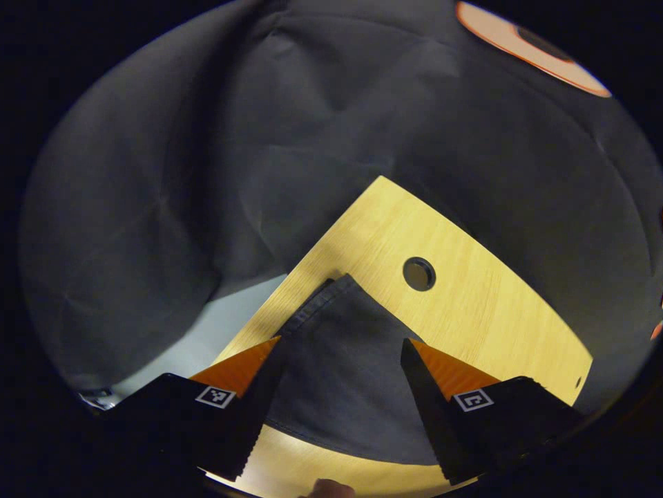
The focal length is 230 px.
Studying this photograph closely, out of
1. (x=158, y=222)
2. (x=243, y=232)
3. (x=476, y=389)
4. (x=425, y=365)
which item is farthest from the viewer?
(x=243, y=232)

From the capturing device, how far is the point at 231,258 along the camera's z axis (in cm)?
75.4

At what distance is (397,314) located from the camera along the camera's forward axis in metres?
0.272

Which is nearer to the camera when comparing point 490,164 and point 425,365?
point 425,365

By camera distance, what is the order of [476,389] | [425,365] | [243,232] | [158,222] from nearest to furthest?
[476,389], [425,365], [158,222], [243,232]

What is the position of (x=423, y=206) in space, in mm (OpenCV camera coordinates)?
(173, -93, 388)

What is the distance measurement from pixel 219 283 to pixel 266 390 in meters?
0.827

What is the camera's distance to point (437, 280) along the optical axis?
1.033ft

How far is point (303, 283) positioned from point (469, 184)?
0.350 metres

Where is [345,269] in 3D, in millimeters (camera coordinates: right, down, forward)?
(19, 31, 290)

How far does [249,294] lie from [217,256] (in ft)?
0.857

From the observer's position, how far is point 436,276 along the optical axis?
0.314m

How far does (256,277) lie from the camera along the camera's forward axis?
0.881 metres

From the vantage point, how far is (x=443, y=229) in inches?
14.64

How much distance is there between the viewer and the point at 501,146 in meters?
0.237

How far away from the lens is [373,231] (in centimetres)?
33.5

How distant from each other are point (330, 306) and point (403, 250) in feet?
0.520

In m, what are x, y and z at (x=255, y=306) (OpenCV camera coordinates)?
(-0.323, 0.274, 0.868)

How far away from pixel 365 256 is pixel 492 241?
31.8 centimetres

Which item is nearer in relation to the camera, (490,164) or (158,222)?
(490,164)

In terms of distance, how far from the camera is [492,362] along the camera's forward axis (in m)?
0.255

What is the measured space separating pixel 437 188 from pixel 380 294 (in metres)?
0.275

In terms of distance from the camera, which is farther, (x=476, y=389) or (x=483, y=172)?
(x=483, y=172)
